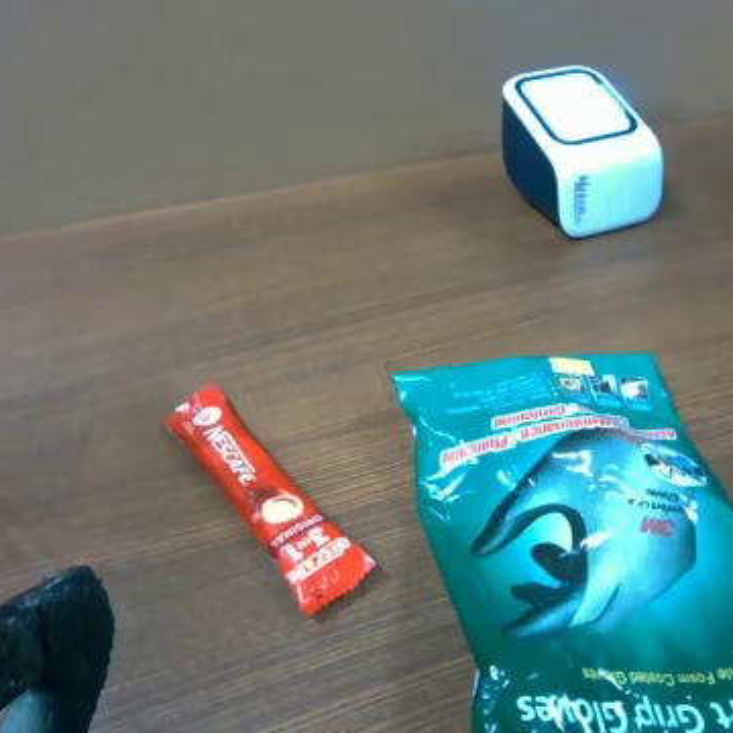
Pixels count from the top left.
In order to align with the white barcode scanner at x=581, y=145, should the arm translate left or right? Right, I think.
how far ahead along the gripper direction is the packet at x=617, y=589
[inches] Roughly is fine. About 4 in.
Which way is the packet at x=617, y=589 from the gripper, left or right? The packet at x=617, y=589? right.
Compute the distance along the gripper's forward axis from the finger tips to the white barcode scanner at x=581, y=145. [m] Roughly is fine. Approximately 0.42 m.
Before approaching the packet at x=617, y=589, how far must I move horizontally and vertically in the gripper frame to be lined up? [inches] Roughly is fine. It's 2 in to the right and 4 in down in the gripper's frame.
